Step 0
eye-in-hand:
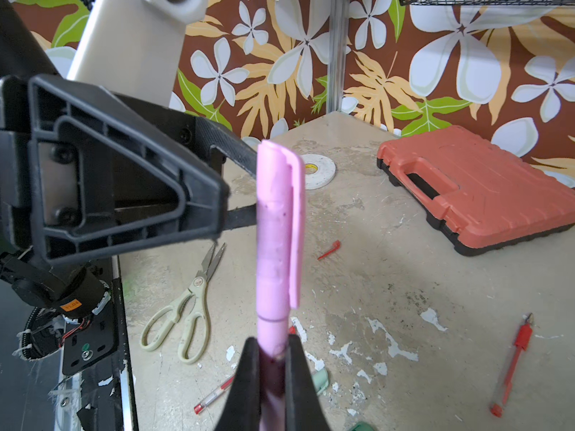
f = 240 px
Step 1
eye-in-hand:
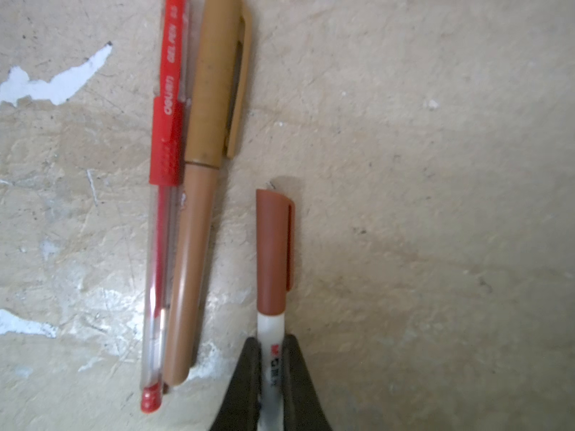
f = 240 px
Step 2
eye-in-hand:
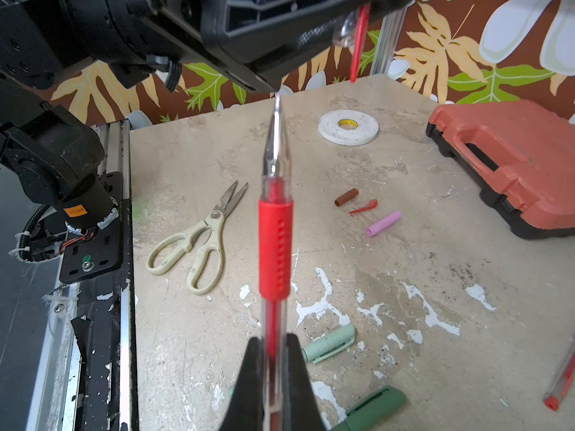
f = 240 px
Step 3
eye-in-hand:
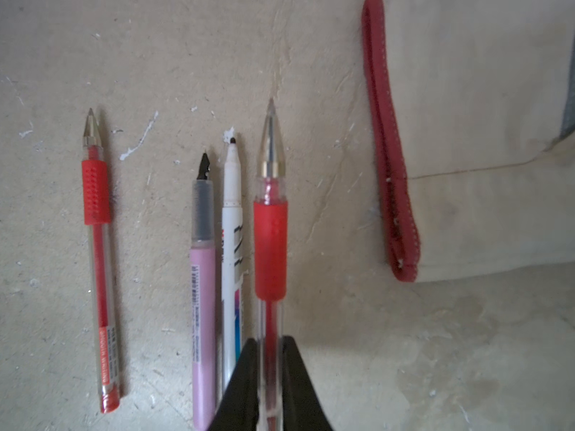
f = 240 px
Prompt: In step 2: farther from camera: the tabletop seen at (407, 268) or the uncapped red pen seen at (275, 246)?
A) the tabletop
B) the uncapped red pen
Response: A

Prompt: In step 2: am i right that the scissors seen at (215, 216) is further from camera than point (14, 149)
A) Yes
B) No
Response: A

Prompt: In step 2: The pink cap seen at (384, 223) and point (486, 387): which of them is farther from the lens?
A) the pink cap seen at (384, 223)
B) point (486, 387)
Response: A

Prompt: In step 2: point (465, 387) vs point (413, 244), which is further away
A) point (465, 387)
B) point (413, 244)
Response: B

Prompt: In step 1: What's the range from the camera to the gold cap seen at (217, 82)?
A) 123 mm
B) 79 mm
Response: B

